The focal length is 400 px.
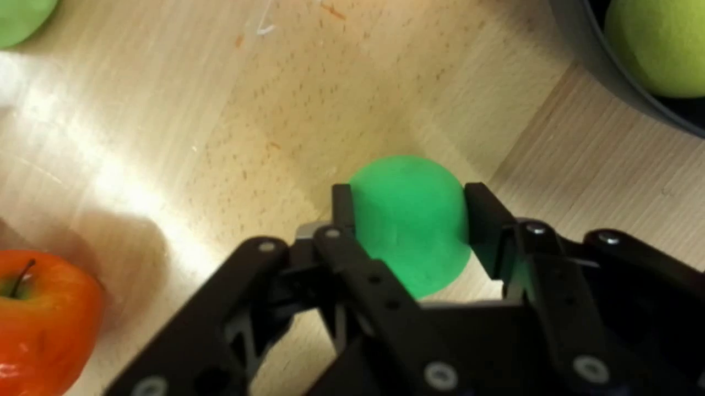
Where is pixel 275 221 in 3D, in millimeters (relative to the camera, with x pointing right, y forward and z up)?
(-41, 211, -12)

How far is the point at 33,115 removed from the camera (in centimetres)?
20.6

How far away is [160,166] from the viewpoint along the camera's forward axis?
20.7 centimetres

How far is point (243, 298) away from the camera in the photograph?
0.311ft

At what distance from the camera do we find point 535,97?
0.635 ft

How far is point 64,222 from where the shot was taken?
215 millimetres

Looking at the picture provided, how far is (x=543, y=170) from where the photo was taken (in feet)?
0.654

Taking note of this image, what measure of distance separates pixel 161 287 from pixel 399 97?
16.2 centimetres

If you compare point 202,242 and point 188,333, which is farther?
point 202,242

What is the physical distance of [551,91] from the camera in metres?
0.192

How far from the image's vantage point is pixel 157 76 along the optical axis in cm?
20.0

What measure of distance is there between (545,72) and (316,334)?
0.177 meters

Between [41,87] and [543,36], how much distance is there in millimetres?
247

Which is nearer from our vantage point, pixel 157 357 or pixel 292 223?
pixel 157 357

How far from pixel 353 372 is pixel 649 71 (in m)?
0.158

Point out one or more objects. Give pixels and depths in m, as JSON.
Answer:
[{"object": "pepper", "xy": [44, 324], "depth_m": 0.176}, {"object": "green ball", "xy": [410, 237], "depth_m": 0.153}]

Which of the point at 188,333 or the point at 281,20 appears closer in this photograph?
the point at 188,333

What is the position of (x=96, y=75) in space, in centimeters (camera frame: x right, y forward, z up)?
(-12.8, 20.1, 6.2)
